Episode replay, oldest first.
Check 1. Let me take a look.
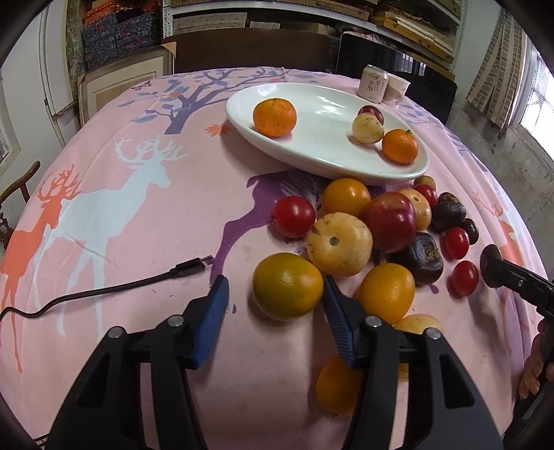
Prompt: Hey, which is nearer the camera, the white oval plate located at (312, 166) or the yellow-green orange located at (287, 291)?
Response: yellow-green orange

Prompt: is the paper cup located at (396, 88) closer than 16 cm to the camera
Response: no

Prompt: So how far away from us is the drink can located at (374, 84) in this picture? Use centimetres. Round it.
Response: 37

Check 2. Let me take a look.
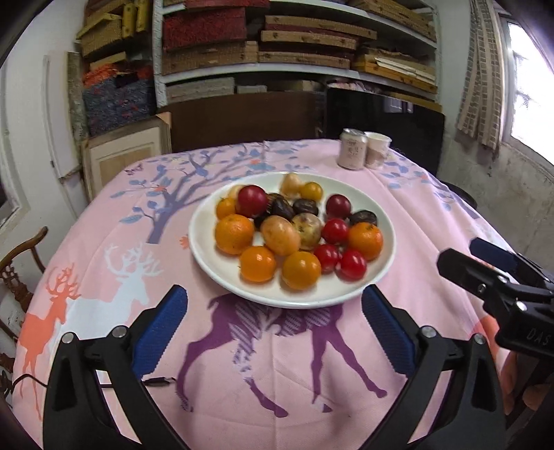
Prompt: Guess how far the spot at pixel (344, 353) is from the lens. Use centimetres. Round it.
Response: 16

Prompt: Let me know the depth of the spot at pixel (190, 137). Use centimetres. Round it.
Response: 105

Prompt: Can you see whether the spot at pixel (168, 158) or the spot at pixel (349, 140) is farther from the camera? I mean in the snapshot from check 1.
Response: spot at pixel (349, 140)

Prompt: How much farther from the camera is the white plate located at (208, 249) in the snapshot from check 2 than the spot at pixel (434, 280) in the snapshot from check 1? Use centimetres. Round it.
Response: 11

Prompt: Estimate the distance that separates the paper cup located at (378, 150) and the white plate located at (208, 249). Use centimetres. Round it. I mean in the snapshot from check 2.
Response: 45

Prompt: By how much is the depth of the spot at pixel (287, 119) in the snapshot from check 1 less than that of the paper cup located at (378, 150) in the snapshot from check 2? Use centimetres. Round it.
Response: 26

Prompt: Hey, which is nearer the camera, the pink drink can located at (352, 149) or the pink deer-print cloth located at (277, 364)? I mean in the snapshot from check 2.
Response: pink deer-print cloth

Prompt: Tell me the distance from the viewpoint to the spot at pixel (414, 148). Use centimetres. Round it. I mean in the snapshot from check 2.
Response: 115

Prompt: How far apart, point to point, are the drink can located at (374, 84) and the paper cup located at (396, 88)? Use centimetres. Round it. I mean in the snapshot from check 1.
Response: 7

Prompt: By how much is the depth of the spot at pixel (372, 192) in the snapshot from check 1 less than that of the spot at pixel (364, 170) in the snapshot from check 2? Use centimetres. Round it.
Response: 29

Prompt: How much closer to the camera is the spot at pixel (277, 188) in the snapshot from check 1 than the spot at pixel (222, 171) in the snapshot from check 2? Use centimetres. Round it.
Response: 27

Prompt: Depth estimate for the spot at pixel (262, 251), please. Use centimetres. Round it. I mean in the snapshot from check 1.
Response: 14

